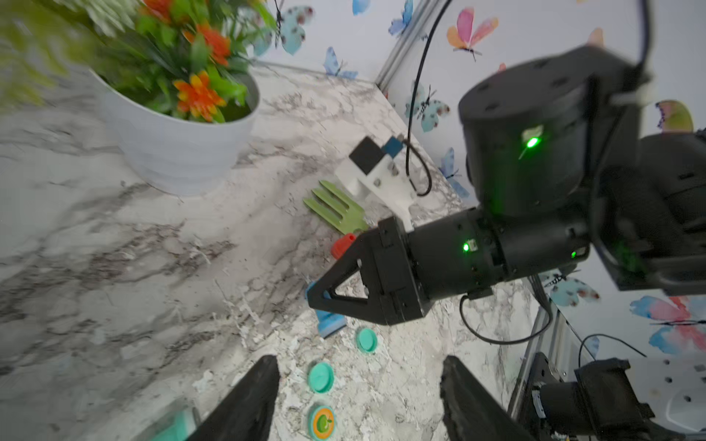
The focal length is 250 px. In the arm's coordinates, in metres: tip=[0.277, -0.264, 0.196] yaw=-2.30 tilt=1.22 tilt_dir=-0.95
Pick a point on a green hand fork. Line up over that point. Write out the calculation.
Green hand fork: pixel (342, 212)
Going straight down, the gripper lands at: (249, 408)
Gap right in the image: about 0.074 m
Gap up in the image: about 0.238 m
Image right, in the arm's axes = (cos(yaw), sin(yaw)) = (cos(-2.30), sin(-2.30)) = (-0.666, -0.746)
Image up, in the arm's axes = (-sin(yaw), cos(yaw)) = (0.746, -0.666)
Move = gap right * image right + gap up * image up = 0.074 * (-0.666, -0.746) + 0.238 * (0.746, -0.666) = (0.128, -0.214) m
Goal = tip + move = (0.277, -0.264) + (0.128, -0.214) = (0.405, -0.478) m
Length of the move = sqrt(0.128^2 + (-0.214)^2) = 0.249 m
Lined up before moving (within 0.02 m)? 0.249 >= 0.02, so no
